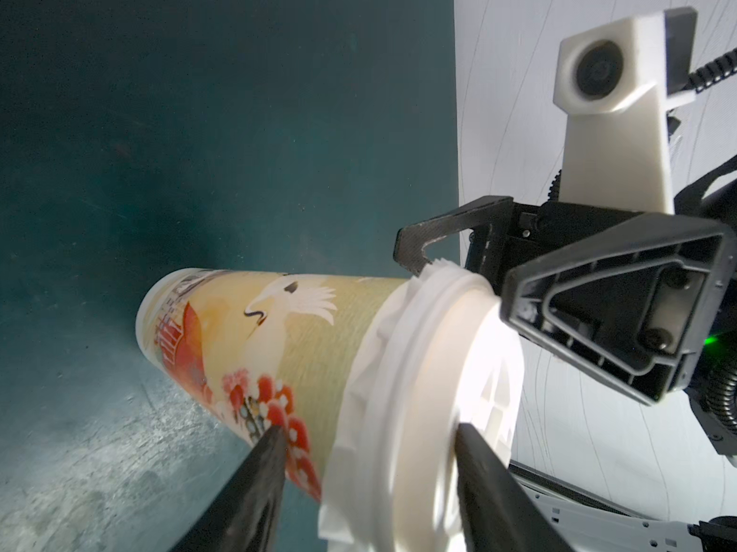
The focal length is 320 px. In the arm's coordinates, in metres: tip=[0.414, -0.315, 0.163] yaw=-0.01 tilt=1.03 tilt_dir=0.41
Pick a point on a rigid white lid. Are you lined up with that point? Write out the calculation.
Rigid white lid: pixel (440, 366)
Where the gripper would land if it went straight down: (163, 354)
Error right in the picture: about -0.001 m
Error up in the picture: about 0.029 m (as if seen from straight overhead; perspective puts the point's pixel below the landing spot)
Picture right, in the arm's axes = (cos(yaw), sin(yaw)) = (cos(-0.01), sin(-0.01)) = (1.000, -0.010)
Picture up, in the arm's axes = (-sin(yaw), cos(yaw)) = (0.010, 1.000)
Move = error right * picture right + error up * picture up = -0.001 * (1.000, -0.010) + 0.029 * (0.010, 1.000) = (-0.001, 0.029) m
New position = tip + move = (0.414, -0.315) + (-0.001, 0.029) = (0.413, -0.286) m
Length of the move = sqrt((-0.001)^2 + 0.029^2) = 0.029 m
Lined up (within 0.02 m)? 0.029 >= 0.02, so no
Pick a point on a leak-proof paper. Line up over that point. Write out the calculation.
Leak-proof paper: pixel (352, 424)
Where the gripper would land if it went straight down: (163, 354)
Error right in the picture: about -0.015 m (as if seen from straight overhead; perspective puts the point's pixel right of the landing spot)
Error up in the picture: about 0.016 m (as if seen from straight overhead; perspective puts the point's pixel below the landing spot)
Picture right, in the arm's axes = (cos(yaw), sin(yaw)) = (cos(-0.01), sin(-0.01)) = (1.000, -0.010)
Picture up, in the arm's axes = (-sin(yaw), cos(yaw)) = (0.010, 1.000)
Move = error right * picture right + error up * picture up = -0.015 * (1.000, -0.010) + 0.016 * (0.010, 1.000) = (-0.015, 0.016) m
New position = tip + move = (0.414, -0.315) + (-0.015, 0.016) = (0.399, -0.299) m
Length of the move = sqrt((-0.015)^2 + 0.016^2) = 0.022 m
Lined up already (within 0.02 m)? 0.022 >= 0.02, so no
